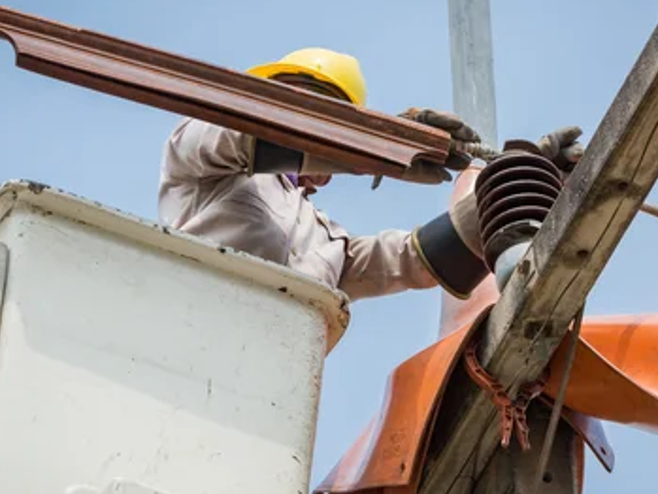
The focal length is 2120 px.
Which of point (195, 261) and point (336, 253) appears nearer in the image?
point (195, 261)

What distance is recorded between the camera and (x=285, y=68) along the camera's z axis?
5634 millimetres

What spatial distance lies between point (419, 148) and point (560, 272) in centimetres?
60

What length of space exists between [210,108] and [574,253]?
0.88 m

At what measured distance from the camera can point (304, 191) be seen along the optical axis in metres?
5.65

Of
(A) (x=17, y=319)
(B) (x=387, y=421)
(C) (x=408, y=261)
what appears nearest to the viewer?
(A) (x=17, y=319)

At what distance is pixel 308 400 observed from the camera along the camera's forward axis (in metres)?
4.21

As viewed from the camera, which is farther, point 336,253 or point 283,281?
point 336,253

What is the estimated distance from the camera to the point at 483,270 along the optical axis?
5.12m

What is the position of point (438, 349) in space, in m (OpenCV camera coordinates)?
(0.24, 0.22, 4.64)

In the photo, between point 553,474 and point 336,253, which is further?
point 336,253

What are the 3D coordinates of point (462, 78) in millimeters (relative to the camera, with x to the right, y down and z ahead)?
(339, -428, 5385)

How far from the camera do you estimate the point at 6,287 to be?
13.2 feet

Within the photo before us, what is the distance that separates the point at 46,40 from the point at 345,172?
2.35ft

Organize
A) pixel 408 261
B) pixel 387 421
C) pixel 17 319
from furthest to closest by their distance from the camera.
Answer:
1. pixel 408 261
2. pixel 387 421
3. pixel 17 319

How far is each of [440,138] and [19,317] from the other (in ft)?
3.85

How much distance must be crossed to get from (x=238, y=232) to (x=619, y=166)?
1.42 metres

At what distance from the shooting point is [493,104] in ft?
17.4

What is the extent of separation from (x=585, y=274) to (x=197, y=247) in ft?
2.55

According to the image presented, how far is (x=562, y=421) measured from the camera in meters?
4.69

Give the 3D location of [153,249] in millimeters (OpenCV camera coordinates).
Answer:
(-348, 6, 4224)

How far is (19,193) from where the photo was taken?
13.5 ft

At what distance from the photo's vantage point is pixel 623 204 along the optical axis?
13.5ft
